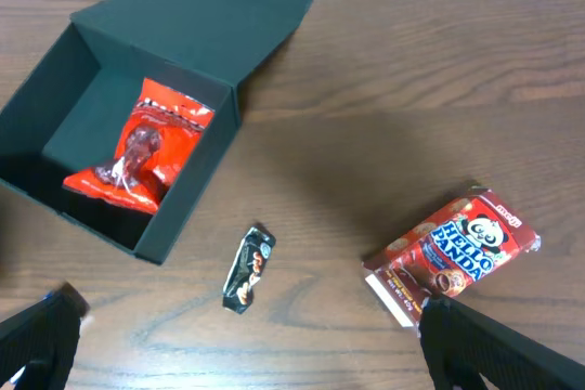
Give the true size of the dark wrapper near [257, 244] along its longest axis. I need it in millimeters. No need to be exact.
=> 83
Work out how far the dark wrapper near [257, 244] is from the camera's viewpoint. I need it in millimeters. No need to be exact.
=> 348
